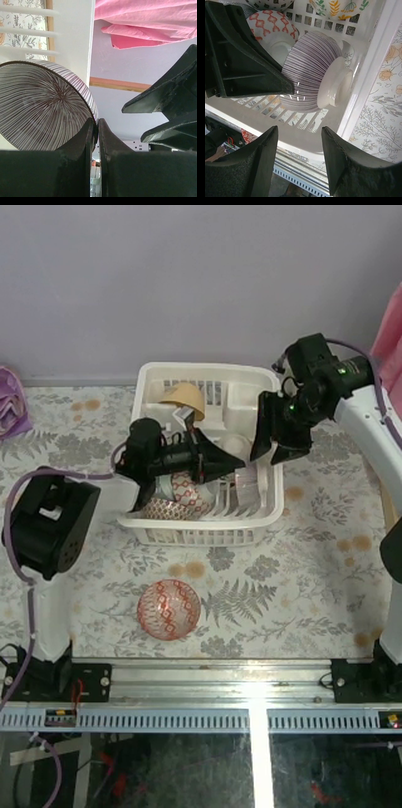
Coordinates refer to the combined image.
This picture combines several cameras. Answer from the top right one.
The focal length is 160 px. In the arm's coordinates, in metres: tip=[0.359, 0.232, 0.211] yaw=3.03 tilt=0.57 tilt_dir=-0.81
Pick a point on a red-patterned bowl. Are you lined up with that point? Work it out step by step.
Red-patterned bowl: pixel (274, 25)
Spot straight below the gripper: (315, 100)
Error right in the image ≈ -0.098 m
Error up in the image ≈ 0.068 m
Image right, in the arm's axes = (cos(yaw), sin(yaw)) = (cos(3.03), sin(3.03)) = (-0.994, 0.111)
Image up, in the arm's axes = (-sin(yaw), cos(yaw)) = (-0.111, -0.994)
Move = error right × image right + error up × image up = -0.098 × (-0.994, 0.111) + 0.068 × (-0.111, -0.994) = (0.090, -0.078) m
Goal = tip + move = (0.359, 0.232) + (0.090, -0.078) = (0.449, 0.154) m
Distance to move = √(0.090² + (-0.078)²) = 0.119 m
Lined up (within 0.02 m)? 0.119 ≥ 0.02, so no
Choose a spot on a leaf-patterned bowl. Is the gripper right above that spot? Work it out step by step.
Leaf-patterned bowl: pixel (341, 7)
Spot straight below the gripper: (315, 100)
Error right in the image ≈ -0.008 m (as if seen from straight overhead; perspective puts the point's pixel right of the landing spot)
Error up in the image ≈ 0.093 m
Image right, in the arm's axes = (cos(yaw), sin(yaw)) = (cos(3.03), sin(3.03)) = (-0.994, 0.111)
Image up, in the arm's axes = (-sin(yaw), cos(yaw)) = (-0.111, -0.994)
Move = error right × image right + error up × image up = -0.008 × (-0.994, 0.111) + 0.093 × (-0.111, -0.994) = (-0.002, -0.093) m
Goal = tip + move = (0.359, 0.232) + (-0.002, -0.093) = (0.357, 0.139) m
Distance to move = √((-0.002)² + (-0.093)²) = 0.093 m
Lined up (within 0.02 m)? 0.093 ≥ 0.02, so no
